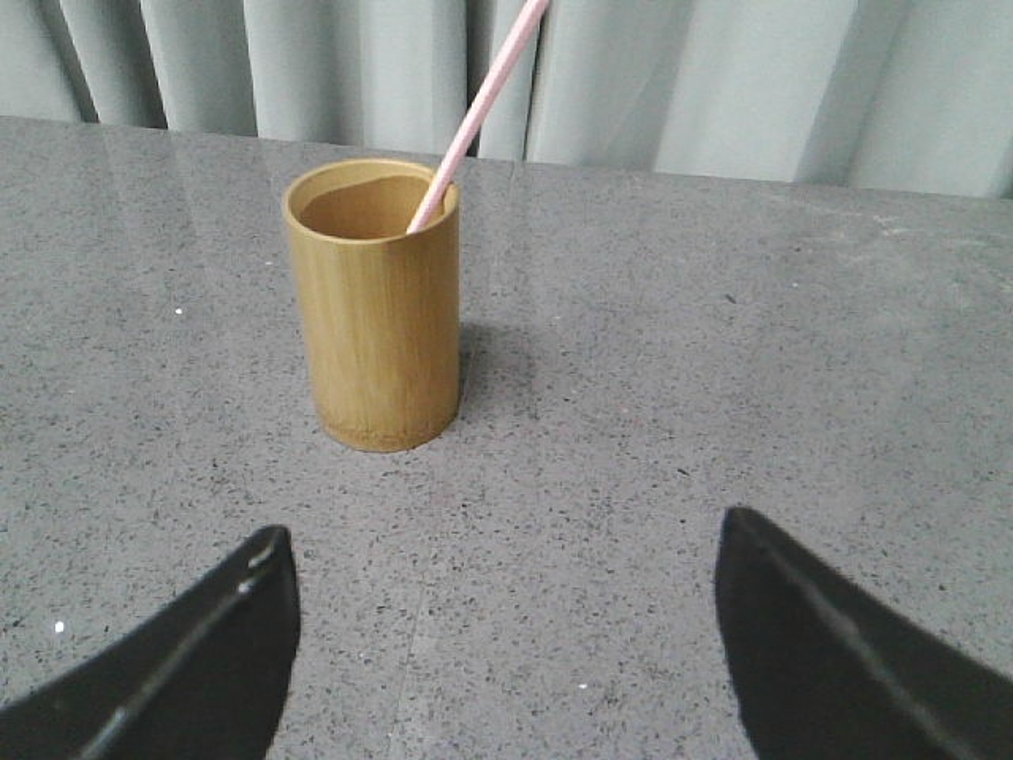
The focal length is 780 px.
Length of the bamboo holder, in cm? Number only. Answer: 14.8
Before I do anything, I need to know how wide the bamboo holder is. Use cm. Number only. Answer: 7.5
